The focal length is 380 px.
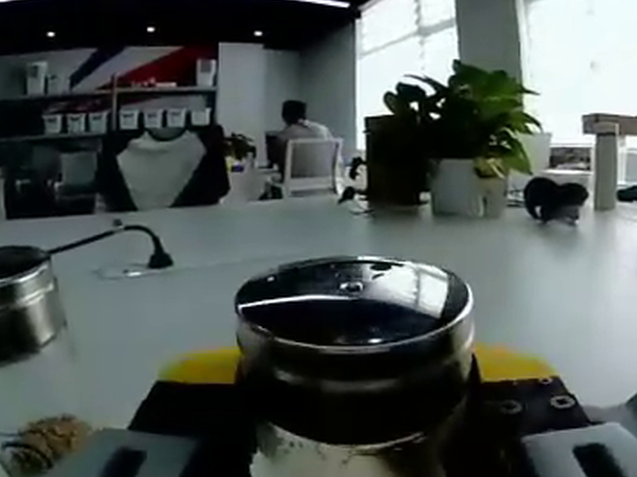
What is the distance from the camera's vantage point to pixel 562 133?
2006mm

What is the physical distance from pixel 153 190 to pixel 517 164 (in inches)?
41.16

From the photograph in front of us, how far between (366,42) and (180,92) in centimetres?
252.1

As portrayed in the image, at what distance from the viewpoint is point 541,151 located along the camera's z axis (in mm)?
1186

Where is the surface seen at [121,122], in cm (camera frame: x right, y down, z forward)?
(-259.3, -137.8, 424.7)

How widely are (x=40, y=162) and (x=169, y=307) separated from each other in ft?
16.222

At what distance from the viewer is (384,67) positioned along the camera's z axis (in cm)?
361.2

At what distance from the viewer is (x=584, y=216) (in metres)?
0.704

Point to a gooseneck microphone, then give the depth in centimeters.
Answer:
(160, 257), 48.9 centimeters

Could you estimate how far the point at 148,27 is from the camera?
13.822 feet

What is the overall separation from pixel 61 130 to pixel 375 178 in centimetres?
472.5

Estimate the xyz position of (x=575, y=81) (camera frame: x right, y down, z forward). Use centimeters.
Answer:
(162.2, -95.3, 183.8)

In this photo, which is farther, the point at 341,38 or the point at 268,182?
the point at 341,38

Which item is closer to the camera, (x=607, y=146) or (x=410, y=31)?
(x=607, y=146)

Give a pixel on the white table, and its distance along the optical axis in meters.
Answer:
[564, 277], 0.384 meters

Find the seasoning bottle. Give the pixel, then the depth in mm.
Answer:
[354, 332], 76 mm

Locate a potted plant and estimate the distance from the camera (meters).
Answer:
(465, 121), 0.762 meters

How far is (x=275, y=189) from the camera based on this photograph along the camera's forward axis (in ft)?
8.952

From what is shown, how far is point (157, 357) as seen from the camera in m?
0.273

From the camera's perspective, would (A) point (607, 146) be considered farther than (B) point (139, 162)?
No

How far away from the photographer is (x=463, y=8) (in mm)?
2421
